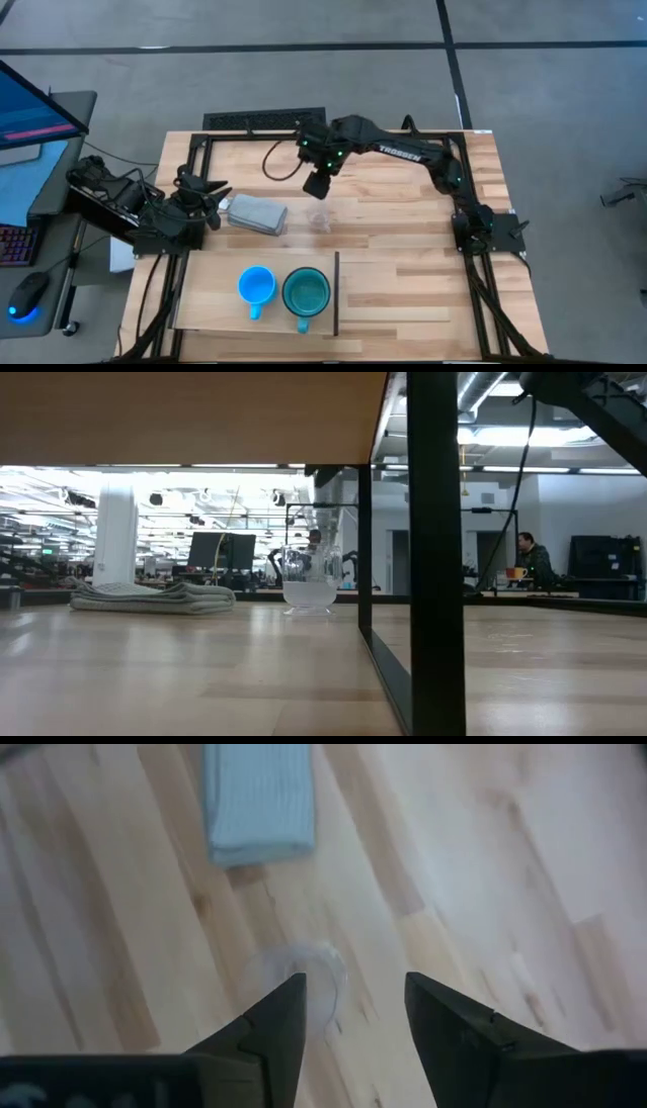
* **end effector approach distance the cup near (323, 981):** 173 mm
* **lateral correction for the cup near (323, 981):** left
